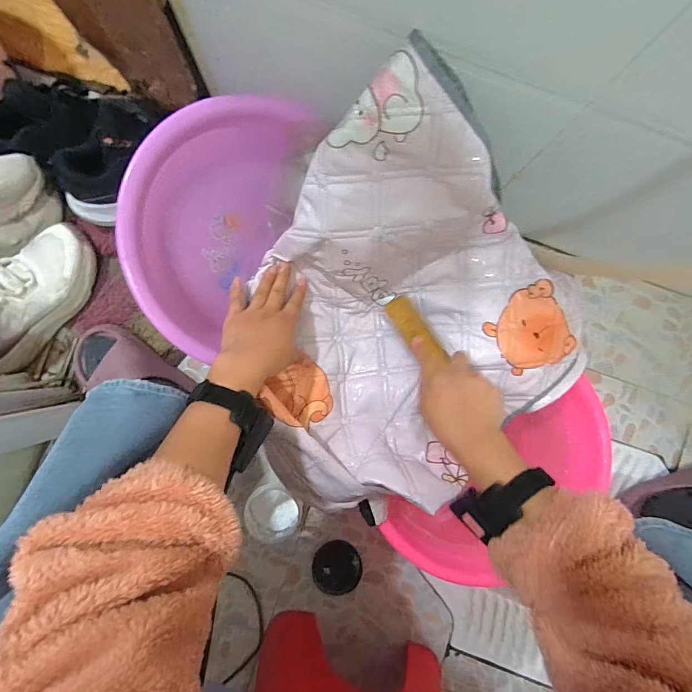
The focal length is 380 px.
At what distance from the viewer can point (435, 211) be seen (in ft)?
1.416

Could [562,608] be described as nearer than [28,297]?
Yes

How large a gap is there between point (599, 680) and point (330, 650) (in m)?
0.512

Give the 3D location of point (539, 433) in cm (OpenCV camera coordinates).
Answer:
(31.8, 14.4, 63.1)

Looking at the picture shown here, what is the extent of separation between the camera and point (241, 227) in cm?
57.3

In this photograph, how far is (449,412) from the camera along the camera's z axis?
41.1cm

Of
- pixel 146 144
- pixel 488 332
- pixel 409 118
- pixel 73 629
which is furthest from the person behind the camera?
pixel 488 332

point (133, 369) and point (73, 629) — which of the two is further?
point (133, 369)

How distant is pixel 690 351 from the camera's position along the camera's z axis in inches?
27.35

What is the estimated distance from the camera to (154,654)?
0.211 m

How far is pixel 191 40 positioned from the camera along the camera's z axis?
18.54 inches

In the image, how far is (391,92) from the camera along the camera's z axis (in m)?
0.354

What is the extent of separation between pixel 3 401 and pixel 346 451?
0.426 meters

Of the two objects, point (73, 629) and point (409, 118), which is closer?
point (73, 629)

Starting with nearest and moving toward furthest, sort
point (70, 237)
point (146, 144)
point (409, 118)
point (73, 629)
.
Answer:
point (73, 629)
point (409, 118)
point (146, 144)
point (70, 237)

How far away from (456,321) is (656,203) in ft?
0.861

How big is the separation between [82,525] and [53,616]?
49 mm

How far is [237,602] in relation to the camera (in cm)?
64.5

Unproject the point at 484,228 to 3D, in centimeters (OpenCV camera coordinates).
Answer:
(17.4, -14.7, 48.1)

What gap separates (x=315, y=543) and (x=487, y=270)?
0.511 meters

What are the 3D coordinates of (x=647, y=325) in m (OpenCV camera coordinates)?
(0.535, -0.037, 0.680)

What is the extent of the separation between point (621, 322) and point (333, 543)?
2.096 feet

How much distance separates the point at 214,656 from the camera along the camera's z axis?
623mm
